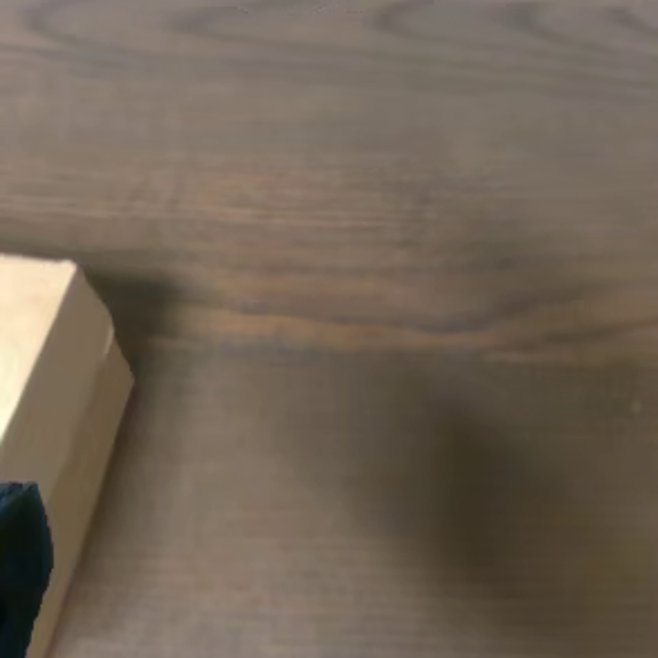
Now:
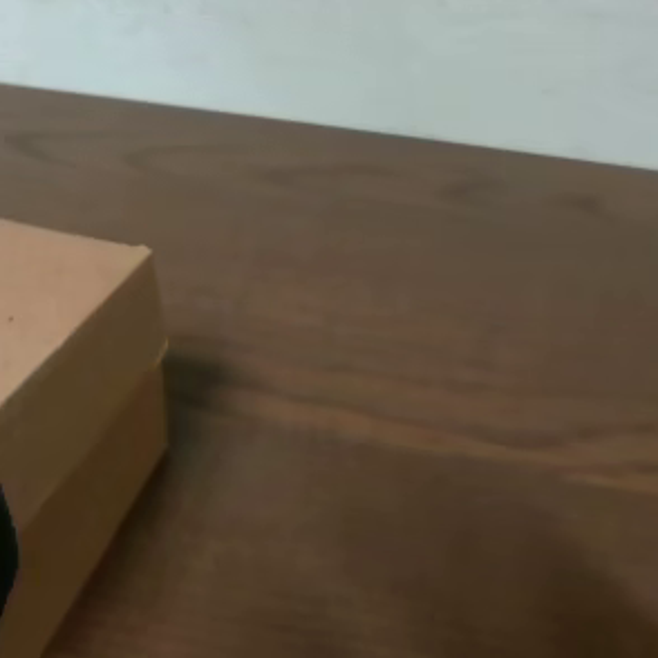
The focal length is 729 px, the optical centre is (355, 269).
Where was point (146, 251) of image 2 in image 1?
[71, 269]
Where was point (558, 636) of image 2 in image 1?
[475, 508]
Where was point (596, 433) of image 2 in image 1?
[515, 306]
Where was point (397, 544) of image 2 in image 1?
[343, 445]
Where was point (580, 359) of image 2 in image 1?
[505, 224]
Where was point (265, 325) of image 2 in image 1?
[203, 228]
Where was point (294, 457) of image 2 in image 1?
[247, 372]
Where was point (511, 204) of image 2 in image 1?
[441, 30]
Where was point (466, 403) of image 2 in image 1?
[398, 291]
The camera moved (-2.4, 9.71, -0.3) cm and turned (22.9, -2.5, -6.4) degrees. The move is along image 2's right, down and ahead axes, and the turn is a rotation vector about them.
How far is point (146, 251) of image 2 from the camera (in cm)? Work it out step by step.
Match in image 1: (71, 269)
Lens distortion: small
Without the rotation = (71, 269) rotated by (-22.9, 2.5, 6.4) degrees = (72, 540)
Disparity in y = 540 - 251 = 289 px
Pixels from centre = 540 - 269 = 271 px
Depth = (focal length · move down - pixels from centre · move ahead) / disparity = (729 · 9.71 - 271 · (-0.3)) / 289 = (7078.59 - (-81.3)) / 289 = 7159.89 / 289 = 24.8 cm
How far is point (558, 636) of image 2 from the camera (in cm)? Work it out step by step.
Match in image 1: (475, 508)
Lens distortion: small
Without the rotation = (475, 508) rotated by (-22.9, 2.5, 6.4) degrees = (490, 927)
Disparity in y = 927 - 636 = 291 px
Pixels from centre = 927 - 269 = 658 px
Depth = (focal length · move down - pixels from centre · move ahead) / disparity = (729 · 9.71 - 658 · (-0.3)) / 291 = (7078.59 - (-197.4)) / 291 = 7275.99 / 291 = 25.0 cm
